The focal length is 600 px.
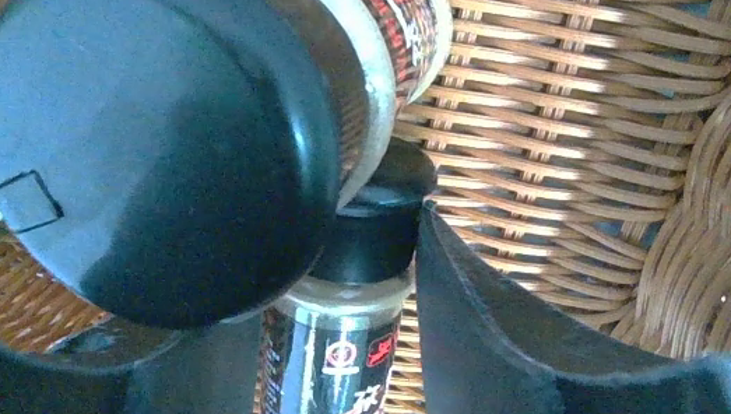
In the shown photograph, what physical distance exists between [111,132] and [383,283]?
0.08 meters

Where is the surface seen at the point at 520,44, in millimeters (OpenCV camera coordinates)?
(37, -39, 144)

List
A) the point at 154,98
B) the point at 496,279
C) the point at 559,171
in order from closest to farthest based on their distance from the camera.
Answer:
the point at 154,98
the point at 496,279
the point at 559,171

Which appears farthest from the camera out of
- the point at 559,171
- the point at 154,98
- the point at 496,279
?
the point at 559,171

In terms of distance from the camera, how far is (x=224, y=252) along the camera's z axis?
0.06 m

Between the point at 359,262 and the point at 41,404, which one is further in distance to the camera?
the point at 359,262

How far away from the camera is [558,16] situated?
0.14m

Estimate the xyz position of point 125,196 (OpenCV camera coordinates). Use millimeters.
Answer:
(-24, -1, 59)

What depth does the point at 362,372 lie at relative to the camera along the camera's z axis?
126mm

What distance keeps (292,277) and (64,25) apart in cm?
3.2

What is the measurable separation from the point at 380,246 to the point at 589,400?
0.08m

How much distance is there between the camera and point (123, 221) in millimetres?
61

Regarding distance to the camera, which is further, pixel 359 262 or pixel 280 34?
pixel 359 262

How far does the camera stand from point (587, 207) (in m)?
0.15

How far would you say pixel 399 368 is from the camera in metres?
0.19

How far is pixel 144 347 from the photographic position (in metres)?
0.07

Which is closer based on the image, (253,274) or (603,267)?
(253,274)

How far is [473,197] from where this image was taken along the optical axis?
163mm

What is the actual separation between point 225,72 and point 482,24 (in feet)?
0.35

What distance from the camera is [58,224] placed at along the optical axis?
6.3 cm

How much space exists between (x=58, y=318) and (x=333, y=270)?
0.366 ft

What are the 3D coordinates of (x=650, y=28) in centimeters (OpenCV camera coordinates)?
(6.5, -4.0, 13.5)

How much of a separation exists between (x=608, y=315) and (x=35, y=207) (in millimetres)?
145
